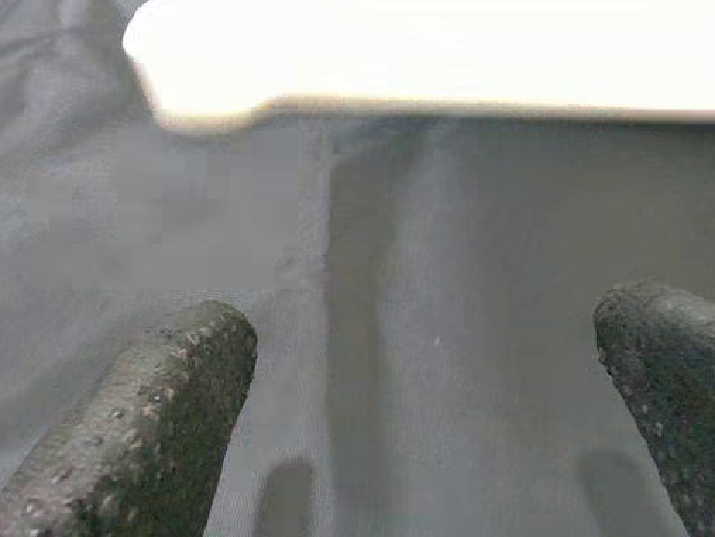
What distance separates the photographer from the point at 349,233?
0.197 meters

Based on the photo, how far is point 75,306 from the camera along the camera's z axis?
18.3 cm

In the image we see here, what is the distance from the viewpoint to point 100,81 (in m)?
0.279

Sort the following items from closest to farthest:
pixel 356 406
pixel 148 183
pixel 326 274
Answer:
pixel 356 406 < pixel 326 274 < pixel 148 183

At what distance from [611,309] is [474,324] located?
0.074m

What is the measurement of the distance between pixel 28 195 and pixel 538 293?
0.617ft

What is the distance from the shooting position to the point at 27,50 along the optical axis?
0.304 m

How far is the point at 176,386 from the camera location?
2.82 inches

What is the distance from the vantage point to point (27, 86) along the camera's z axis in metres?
0.280

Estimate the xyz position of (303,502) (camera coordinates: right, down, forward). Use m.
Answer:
(-0.012, 0.054, 0.135)

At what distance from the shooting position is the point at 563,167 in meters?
0.210

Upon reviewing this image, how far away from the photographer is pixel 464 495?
5.24 inches

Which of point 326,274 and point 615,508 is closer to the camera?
point 615,508

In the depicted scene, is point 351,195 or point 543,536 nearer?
point 543,536

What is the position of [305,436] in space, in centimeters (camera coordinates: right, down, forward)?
(-1.3, 4.2, 14.6)

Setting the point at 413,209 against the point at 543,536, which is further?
the point at 413,209

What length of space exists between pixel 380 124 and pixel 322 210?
5.2 cm

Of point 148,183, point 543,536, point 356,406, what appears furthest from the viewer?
point 148,183

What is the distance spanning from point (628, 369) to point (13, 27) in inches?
14.05

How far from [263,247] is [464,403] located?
0.283 ft

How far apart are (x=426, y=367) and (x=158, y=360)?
0.097m

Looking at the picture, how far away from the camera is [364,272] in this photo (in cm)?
18.4

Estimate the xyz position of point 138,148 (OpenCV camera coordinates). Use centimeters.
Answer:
(-9.0, -4.9, 24.3)
